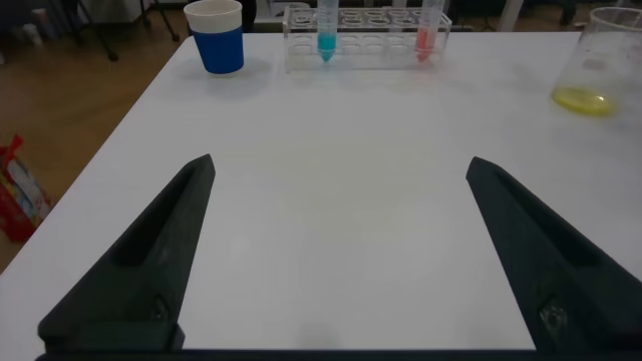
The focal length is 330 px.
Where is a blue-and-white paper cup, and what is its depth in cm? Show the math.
Location: (215, 19)
Opposite edges: (194, 37), (242, 35)
Size in the image = sqrt((242 - 194)^2 + (37 - 35)^2) = 48 px
Actual size: about 6.5 cm
Depth = focal length * actual size / size in the image = 330 * 6.5 / 48 = 44.7 cm
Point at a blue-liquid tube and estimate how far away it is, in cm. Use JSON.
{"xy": [328, 49], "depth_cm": 47.4}
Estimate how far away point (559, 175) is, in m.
0.329
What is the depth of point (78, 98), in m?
1.862
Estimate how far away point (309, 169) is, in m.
0.336
